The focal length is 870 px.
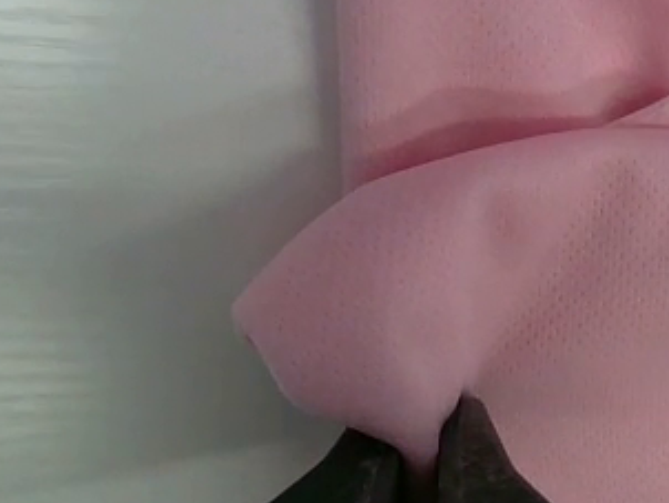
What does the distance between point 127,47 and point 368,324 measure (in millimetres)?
50

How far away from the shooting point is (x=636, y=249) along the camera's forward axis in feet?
0.41

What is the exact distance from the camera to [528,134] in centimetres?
12.6

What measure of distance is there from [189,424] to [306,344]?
41mm

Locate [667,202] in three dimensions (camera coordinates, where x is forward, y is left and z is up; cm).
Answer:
(12.3, -4.9, 0.7)

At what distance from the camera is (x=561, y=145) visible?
12.1 cm

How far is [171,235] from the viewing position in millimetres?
132

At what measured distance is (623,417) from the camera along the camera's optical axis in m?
0.13

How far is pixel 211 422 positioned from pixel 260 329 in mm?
36

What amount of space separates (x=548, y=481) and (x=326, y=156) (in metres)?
0.06

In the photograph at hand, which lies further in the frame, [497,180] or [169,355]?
[169,355]

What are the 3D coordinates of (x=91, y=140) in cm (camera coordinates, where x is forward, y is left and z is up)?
(12.6, 3.3, 1.5)

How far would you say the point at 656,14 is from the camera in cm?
12.2

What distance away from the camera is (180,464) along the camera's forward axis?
14.6 cm

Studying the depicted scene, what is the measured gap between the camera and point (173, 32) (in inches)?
4.84

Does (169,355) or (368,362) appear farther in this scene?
(169,355)

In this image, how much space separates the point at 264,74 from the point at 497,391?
5.7 cm

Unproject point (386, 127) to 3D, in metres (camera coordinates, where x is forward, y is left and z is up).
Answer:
(0.122, -0.008, 0.017)

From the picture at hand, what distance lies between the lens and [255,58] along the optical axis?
0.13m

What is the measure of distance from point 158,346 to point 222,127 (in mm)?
35
